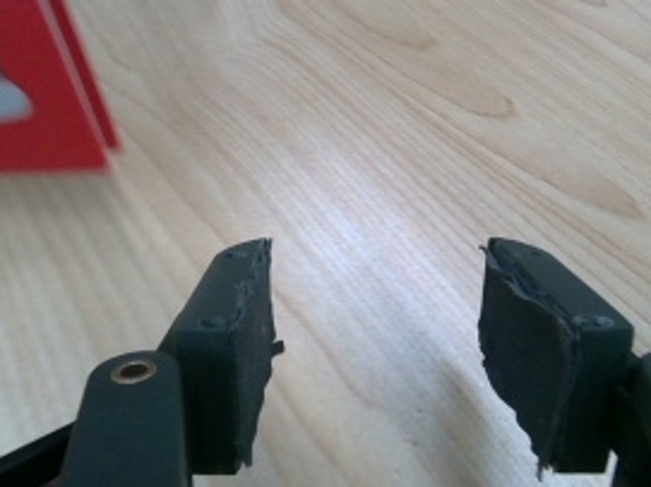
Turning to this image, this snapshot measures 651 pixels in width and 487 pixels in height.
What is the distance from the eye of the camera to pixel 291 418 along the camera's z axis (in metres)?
0.132

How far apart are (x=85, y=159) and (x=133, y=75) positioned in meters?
0.052

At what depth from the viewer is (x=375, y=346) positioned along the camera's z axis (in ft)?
0.456

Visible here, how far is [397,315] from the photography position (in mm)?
142

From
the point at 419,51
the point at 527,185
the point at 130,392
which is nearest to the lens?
the point at 130,392

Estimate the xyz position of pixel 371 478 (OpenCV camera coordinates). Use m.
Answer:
(0.011, 0.056, 0.123)

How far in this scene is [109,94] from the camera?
19.7 centimetres

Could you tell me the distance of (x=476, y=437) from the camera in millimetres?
125

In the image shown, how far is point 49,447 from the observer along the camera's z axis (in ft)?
0.213

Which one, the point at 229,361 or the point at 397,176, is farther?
the point at 397,176

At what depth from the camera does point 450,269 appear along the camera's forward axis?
14.7 cm

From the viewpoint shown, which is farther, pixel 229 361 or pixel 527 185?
pixel 527 185

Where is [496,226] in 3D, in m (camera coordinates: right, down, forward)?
(0.050, -0.005, 0.152)

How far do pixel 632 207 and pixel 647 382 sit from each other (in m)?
0.105

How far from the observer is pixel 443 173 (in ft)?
0.536

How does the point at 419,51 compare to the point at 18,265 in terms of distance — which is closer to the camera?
the point at 18,265

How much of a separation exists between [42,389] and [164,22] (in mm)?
149

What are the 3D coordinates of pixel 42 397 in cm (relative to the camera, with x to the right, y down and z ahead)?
(-7.8, 4.2, 14.3)

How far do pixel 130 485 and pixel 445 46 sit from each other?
0.180 metres

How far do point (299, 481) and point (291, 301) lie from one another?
0.155 feet

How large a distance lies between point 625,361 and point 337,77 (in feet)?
0.482

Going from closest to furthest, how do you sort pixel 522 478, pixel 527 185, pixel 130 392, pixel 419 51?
pixel 130 392 → pixel 522 478 → pixel 527 185 → pixel 419 51

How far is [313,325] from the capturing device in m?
0.144
